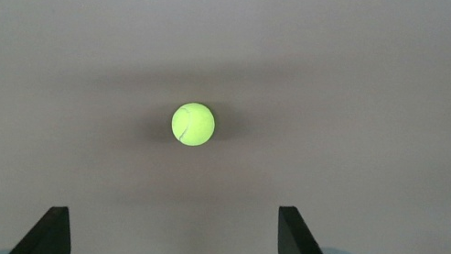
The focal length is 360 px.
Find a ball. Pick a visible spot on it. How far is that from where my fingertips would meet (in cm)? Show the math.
Where the fingertips would meet: pixel (175, 213), depth ≈ 16.4 cm
Ball: pixel (193, 123), depth ≈ 50.9 cm
Ahead = object depth - fingertip depth = 50.9 - 16.4 = 34.5 cm
Right of the fingertips ≈ 0.4 cm
Down from the fingertips ≈ 0.1 cm
Straight-line distance = √(ahead² + right² + down²) = √(34.5² + 0.4² + 0.1²) = 34.5 cm
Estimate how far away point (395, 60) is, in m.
0.56
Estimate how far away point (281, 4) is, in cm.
54.6
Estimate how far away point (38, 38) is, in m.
0.56
